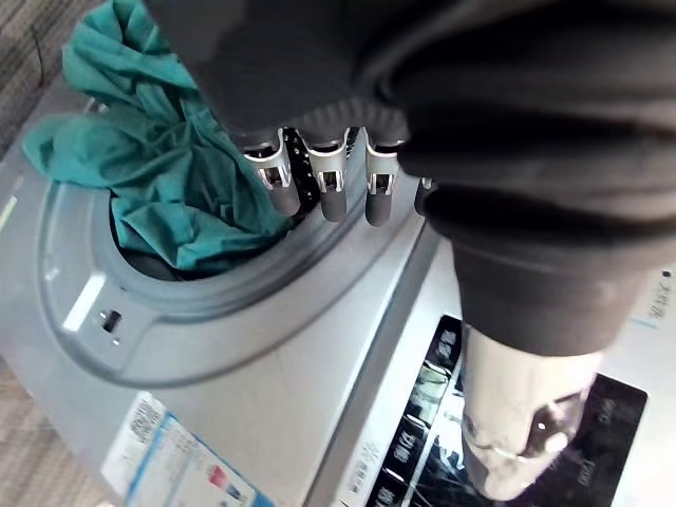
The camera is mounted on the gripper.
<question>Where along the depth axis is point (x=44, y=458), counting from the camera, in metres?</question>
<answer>Approx. 0.519 metres</answer>
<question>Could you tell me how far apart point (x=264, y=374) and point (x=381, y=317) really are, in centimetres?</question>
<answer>Approx. 8.0 centimetres</answer>
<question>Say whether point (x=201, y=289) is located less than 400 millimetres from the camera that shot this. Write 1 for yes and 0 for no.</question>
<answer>1</answer>
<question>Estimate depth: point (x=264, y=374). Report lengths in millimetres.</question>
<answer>Approx. 189 millimetres</answer>
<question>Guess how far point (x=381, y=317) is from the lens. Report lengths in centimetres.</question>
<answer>Approx. 16.8 centimetres</answer>
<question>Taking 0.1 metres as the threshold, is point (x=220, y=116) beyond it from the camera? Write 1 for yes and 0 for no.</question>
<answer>0</answer>
